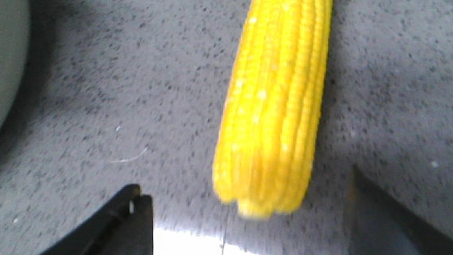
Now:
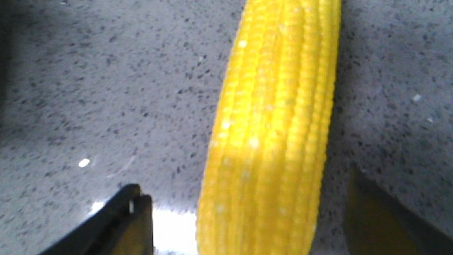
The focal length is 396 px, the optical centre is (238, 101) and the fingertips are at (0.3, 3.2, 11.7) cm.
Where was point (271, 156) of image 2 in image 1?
[276, 105]
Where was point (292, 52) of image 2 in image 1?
[293, 25]
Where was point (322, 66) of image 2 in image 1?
[316, 37]
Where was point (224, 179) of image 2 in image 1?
[238, 125]
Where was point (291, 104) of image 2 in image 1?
[291, 65]
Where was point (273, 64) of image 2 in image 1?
[277, 33]
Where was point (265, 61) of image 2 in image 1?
[271, 32]
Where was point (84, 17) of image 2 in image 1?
[118, 7]
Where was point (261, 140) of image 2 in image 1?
[268, 92]
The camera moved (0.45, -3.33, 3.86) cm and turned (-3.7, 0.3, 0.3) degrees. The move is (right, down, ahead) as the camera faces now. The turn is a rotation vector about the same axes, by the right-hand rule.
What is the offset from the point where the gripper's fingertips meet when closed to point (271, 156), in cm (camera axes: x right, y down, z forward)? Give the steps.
In image 1: (276, 105)
Lens distortion: small
With the camera's turn undone = (276, 105) rotated by (3.7, -0.3, -0.3) degrees = (274, 79)
Disparity in y = 79 - 156 = -77 px
Pixels from centre = 79 - 101 = -22 px
Depth = (focal length * move down - pixels from centre * move ahead) / disparity = (396 * (-3.33) - (-22) * 3.86) / (-77) = (-1318.68 - (-84.92)) / (-77) = -1233.76 / (-77) = 16.0 cm
Right of the camera = (x - centre x) * depth / focal length = (271 - 238) * 16.0 / 396 = 1.3 cm
Down from the camera = (y - centre y) * depth / focal length = (156 - 101) * 16.0 / 396 = 2.2 cm
Offset = (right, down, depth) - fingertips = (1.3, 2.2, 16.0) - (0.3, 3.2, 11.7) = (1.0, -1.0, 4.3) cm
Would closing now pinch that exact spot? no
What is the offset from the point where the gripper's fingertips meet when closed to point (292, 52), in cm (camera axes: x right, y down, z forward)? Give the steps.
In image 1: (293, 25)
Lens distortion: small
With the camera's turn undone = (293, 25) rotated by (3.7, -0.3, -0.3) degrees = (291, -2)
Disparity in y = -2 - 52 = -54 px
Pixels from centre = -2 - 101 = -103 px
Depth = (focal length * move down - pixels from centre * move ahead) / disparity = (396 * (-3.33) - (-103) * 3.86) / (-54) = (-1318.68 - (-397.58)) / (-54) = -921.1 / (-54) = 17.1 cm
Right of the camera = (x - centre x) * depth / focal length = (292 - 238) * 17.1 / 396 = 2.3 cm
Down from the camera = (y - centre y) * depth / focal length = (52 - 101) * 17.1 / 396 = -2.1 cm
Offset = (right, down, depth) - fingertips = (2.3, -2.1, 17.1) - (0.3, 3.2, 11.7) = (2.0, -5.3, 5.4) cm
Would closing now pinch that exact spot? no
